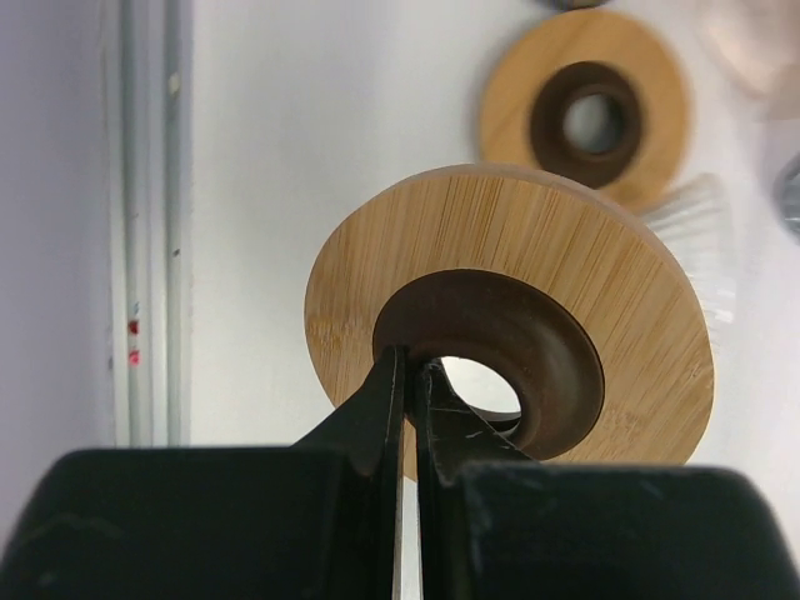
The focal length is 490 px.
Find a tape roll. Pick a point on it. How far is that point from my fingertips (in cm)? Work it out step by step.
Where the fingertips would meet: pixel (409, 363), depth ≈ 14.9 cm
Tape roll: pixel (576, 56), depth ≈ 26.0 cm
Forward = object depth − fingertip depth = 26.0 − 14.9 = 11.1 cm
Right of the fingertips ≈ 9.1 cm
Down from the fingertips ≈ -15.0 cm
Distance = √(forward² + right² + down²) = √(11.1² + 9.1² + (-15.0)²) = 20.8 cm
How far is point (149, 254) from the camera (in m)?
0.30
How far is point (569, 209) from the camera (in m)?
0.11
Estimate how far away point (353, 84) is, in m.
0.27
